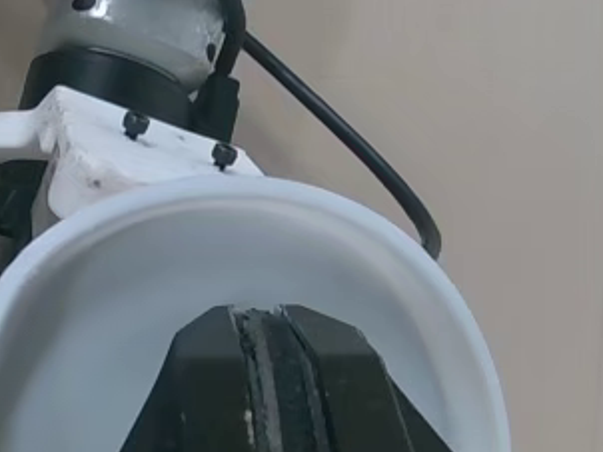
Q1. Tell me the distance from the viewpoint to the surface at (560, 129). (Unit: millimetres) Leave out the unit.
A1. 356

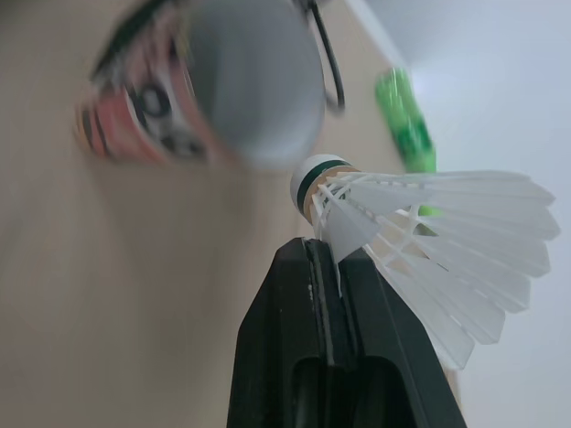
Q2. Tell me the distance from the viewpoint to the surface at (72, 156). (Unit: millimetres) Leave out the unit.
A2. 209

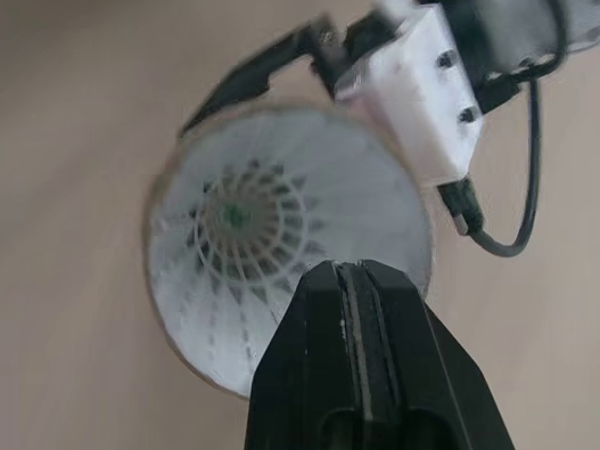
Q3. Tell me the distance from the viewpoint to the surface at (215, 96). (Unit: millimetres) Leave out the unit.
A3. 191

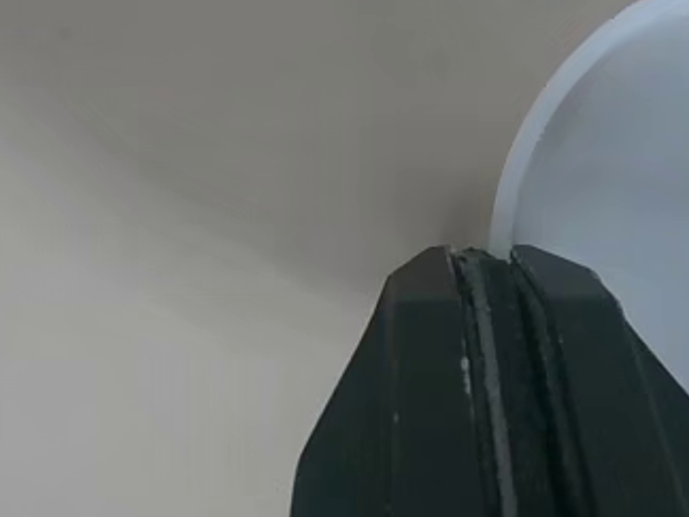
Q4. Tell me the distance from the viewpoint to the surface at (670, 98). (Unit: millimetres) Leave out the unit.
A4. 97

